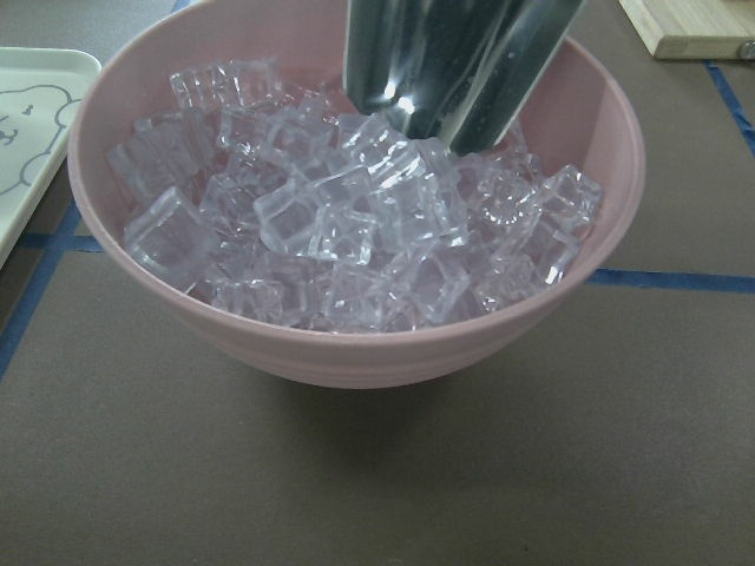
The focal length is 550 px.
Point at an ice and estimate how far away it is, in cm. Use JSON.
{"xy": [169, 241], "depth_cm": 18.2}
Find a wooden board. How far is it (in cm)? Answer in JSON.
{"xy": [677, 28], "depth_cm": 39.3}
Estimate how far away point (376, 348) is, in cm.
14.0
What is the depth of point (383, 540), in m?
0.20
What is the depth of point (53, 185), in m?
0.30
